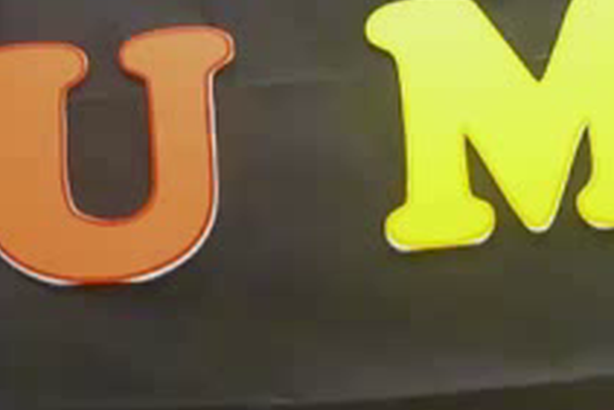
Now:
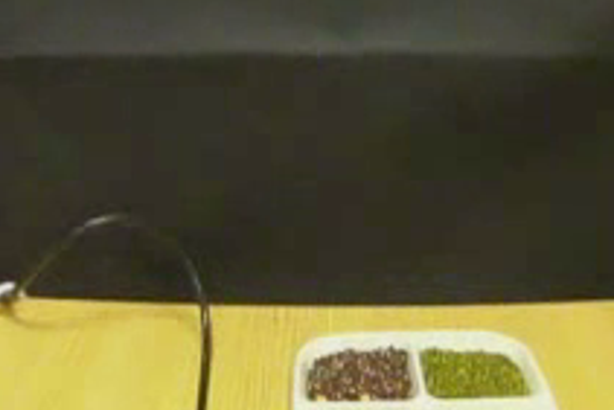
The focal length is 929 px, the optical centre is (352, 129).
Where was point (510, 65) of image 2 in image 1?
out of view
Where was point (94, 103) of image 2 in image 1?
out of view
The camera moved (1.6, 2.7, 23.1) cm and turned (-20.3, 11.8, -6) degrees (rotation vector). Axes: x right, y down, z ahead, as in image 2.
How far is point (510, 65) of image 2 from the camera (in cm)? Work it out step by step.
Same point in image 1: out of view, so can't triangulate
Depth: about 72.6 cm
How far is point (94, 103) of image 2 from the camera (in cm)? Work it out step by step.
Same point in image 1: out of view, so can't triangulate
Depth: about 70.1 cm
